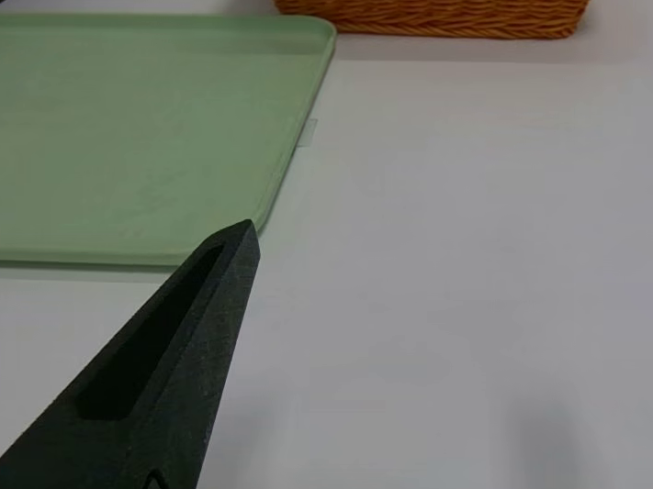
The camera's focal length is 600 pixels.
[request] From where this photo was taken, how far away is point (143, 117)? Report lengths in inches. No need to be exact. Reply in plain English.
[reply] Along the camera's viewing axis, point (143, 117) is 15 inches out.
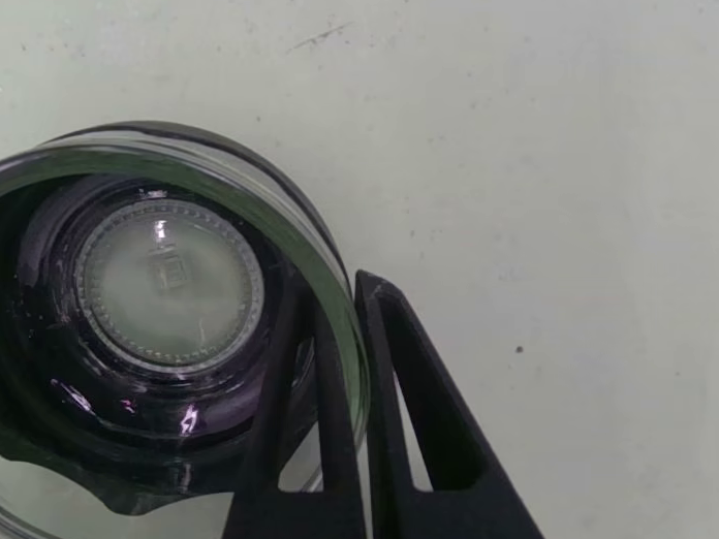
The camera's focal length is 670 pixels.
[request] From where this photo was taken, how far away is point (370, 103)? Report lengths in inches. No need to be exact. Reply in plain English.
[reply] Along the camera's viewing axis, point (370, 103) is 5 inches out.
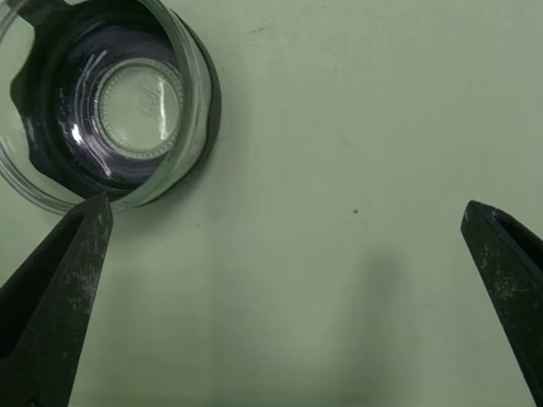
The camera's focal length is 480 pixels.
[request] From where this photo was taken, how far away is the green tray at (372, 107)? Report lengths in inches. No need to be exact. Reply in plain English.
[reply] Along the camera's viewing axis, the green tray at (372, 107) is 7 inches out.
